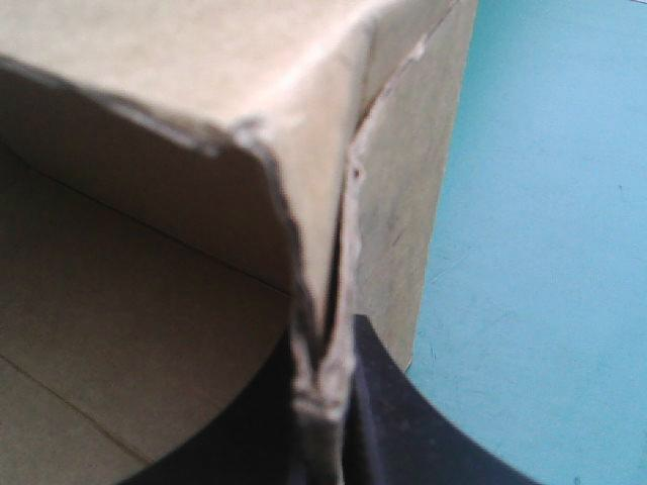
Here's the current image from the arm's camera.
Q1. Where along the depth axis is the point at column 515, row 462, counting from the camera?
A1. roughly 21.5 centimeters

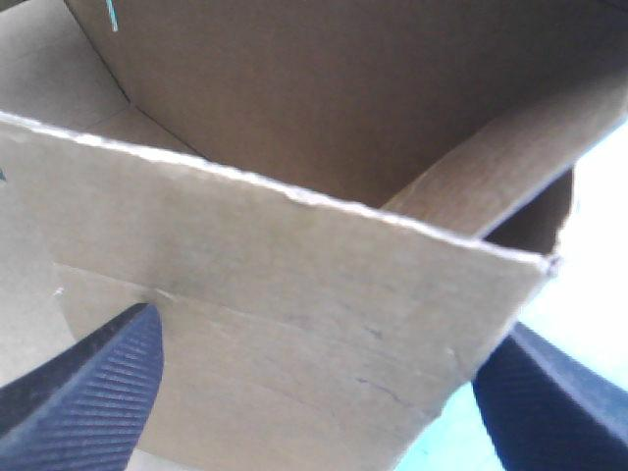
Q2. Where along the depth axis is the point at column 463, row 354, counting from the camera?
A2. roughly 10.3 centimeters

